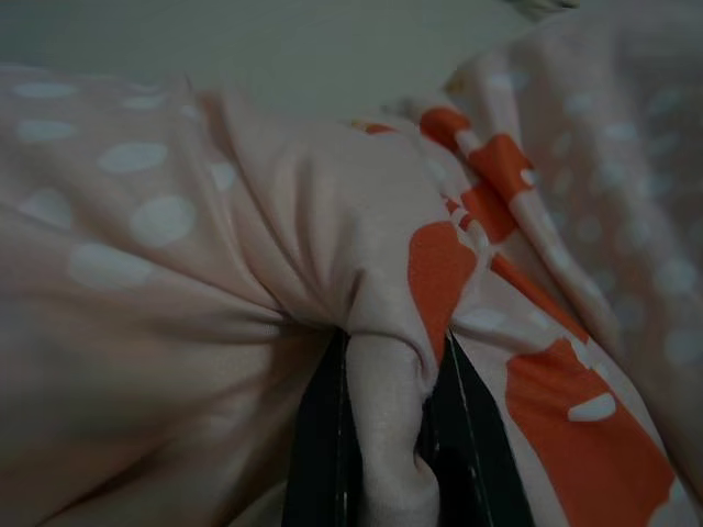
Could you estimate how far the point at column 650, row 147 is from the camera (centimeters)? Roughly 15.8 centimeters.
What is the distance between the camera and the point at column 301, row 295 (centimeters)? 9.3 centimeters.
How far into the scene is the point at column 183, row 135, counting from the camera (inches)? The camera is 4.4 inches from the point at column 183, row 135.
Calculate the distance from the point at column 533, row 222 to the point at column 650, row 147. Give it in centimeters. Just about 4.9 centimeters.
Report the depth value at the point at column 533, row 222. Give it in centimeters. 16.5 centimeters.
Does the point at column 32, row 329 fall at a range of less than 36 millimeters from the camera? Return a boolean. false
